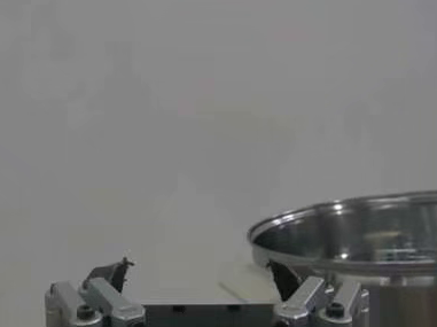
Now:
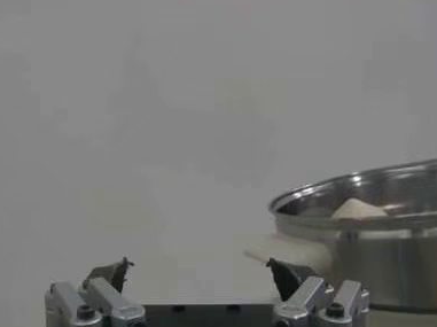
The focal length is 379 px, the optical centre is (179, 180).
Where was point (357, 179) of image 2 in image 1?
[338, 207]
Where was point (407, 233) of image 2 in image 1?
[386, 280]
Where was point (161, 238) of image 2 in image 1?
[140, 252]
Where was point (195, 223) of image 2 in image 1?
[176, 238]
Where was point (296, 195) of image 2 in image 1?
[276, 222]
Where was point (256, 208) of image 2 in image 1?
[239, 225]
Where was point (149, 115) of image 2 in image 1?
[134, 126]
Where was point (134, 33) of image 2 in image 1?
[122, 42]
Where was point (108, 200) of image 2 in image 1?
[88, 211]
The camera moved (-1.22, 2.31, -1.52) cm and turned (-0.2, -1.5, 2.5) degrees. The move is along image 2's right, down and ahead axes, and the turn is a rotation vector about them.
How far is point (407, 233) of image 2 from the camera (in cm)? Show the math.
In image 1: (386, 280)
Lens distortion: small
With the camera's turn undone = (386, 280) rotated by (0.2, 1.5, -2.5) degrees = (403, 271)
Disparity in y = 271 - 233 = 38 px
Pixels from centre = 271 - 180 = 91 px
Depth = (focal length * move down - pixels from centre * move ahead) / disparity = (379 * 2.31 - 91 * (-1.52)) / 38 = (875.49 - (-138.32)) / 38 = 1013.81 / 38 = 26.7 cm
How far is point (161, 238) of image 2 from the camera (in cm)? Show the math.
In image 1: (140, 252)
Lens distortion: small
With the camera's turn undone = (140, 252) rotated by (0.2, 1.5, -2.5) degrees = (153, 252)
Disparity in y = 252 - 238 = 14 px
Pixels from centre = 252 - 180 = 72 px
Depth = (focal length * move down - pixels from centre * move ahead) / disparity = (379 * 2.31 - 72 * (-1.52)) / 14 = (875.49 - (-109.44)) / 14 = 984.93 / 14 = 70.4 cm
